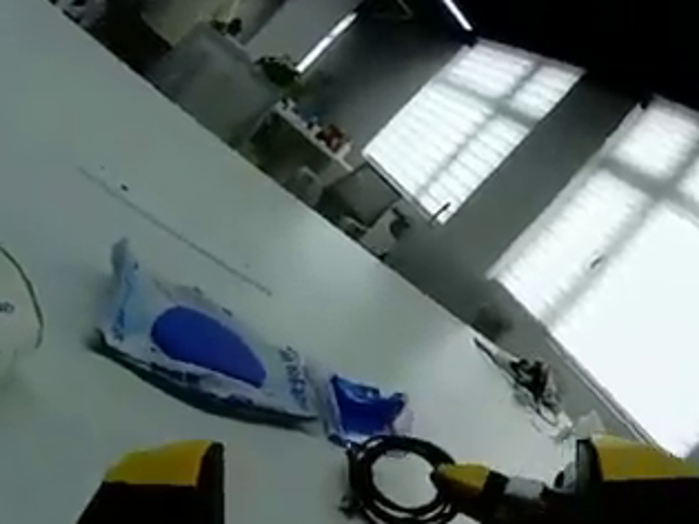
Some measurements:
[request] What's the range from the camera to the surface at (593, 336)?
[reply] 2.33 meters
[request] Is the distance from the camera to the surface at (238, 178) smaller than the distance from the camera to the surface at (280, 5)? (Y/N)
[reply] Y
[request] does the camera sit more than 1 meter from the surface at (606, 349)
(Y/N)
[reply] Y
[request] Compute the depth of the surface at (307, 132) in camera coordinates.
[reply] 3.66 meters
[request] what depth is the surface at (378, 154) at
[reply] 4.77 meters
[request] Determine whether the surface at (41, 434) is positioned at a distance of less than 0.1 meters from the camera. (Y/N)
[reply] N
